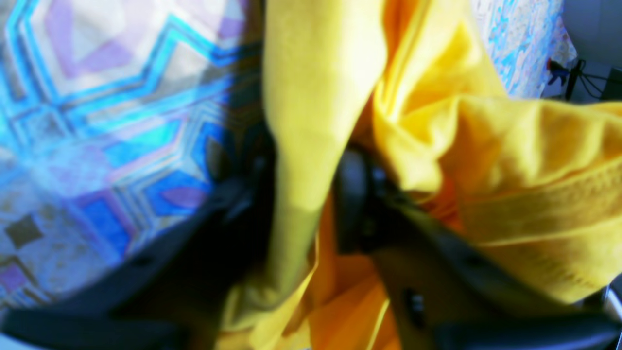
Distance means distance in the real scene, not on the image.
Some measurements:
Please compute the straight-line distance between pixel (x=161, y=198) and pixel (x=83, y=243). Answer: around 2.4 centimetres
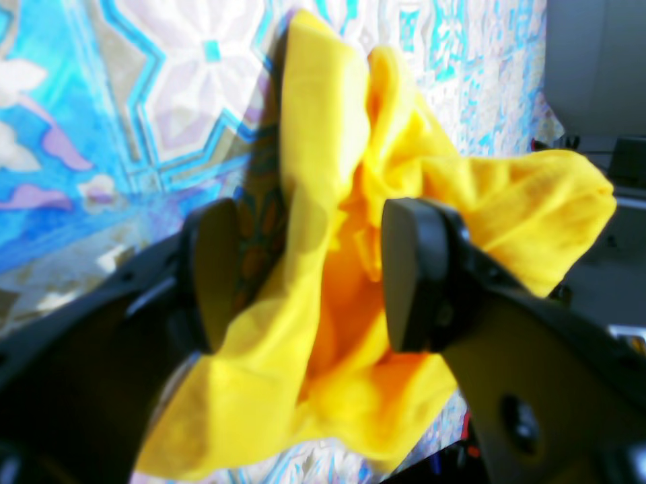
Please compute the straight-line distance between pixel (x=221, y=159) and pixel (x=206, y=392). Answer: around 8.7 centimetres
